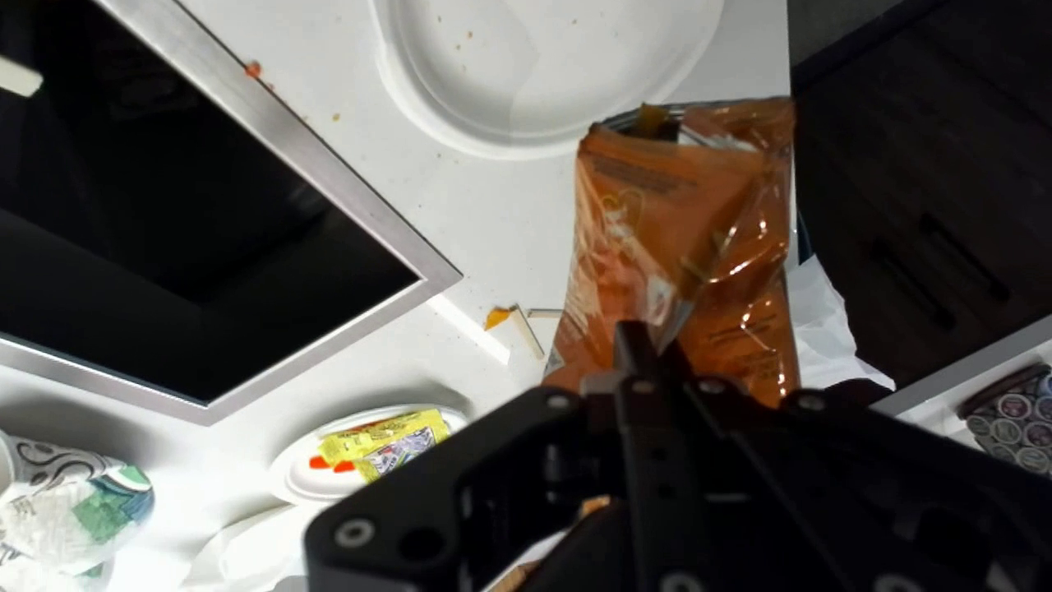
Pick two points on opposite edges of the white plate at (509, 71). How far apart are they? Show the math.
True size ~ 12.8 cm
Edges: (381, 79), (683, 79)
Size in the image = 683 - 381 = 302 px
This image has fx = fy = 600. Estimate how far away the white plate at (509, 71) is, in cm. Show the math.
Distance from the camera = focal length * true size / size in the image = 600 * 12.8 / 302 = 25.4 cm
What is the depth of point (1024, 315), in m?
1.02
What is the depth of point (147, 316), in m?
0.29
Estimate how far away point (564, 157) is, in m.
0.30
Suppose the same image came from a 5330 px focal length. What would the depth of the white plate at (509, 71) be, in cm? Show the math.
Distance from the camera = focal length * true size / size in the image = 5330 * 12.8 / 302 = 225.9 cm
